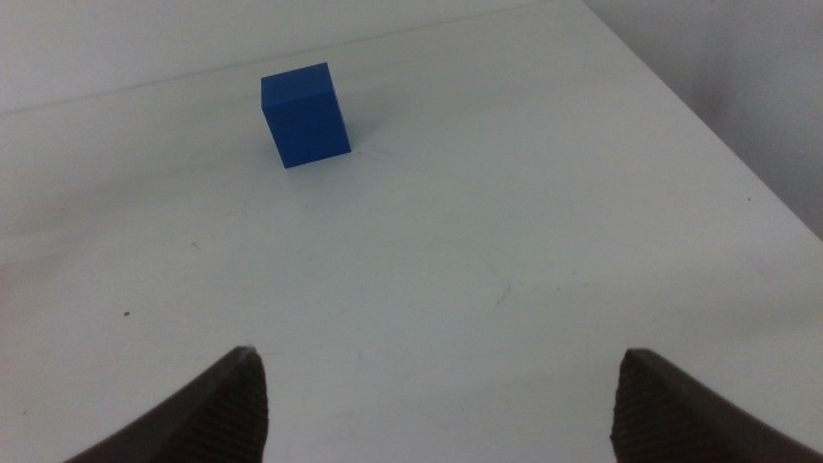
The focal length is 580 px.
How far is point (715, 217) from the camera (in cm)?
31.3
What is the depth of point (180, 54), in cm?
59.7
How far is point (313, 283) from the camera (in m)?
0.331
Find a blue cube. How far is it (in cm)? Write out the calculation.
Pixel: (301, 108)
Edges: (291, 71), (315, 159)
Apparent size = √((315 − 291)² + (159 − 71)²) = 91 px
Actual size ≈ 6.9 cm
Distance = focal length × actual size / apparent size = 580 × 6.9 / 91 = 44.0 cm
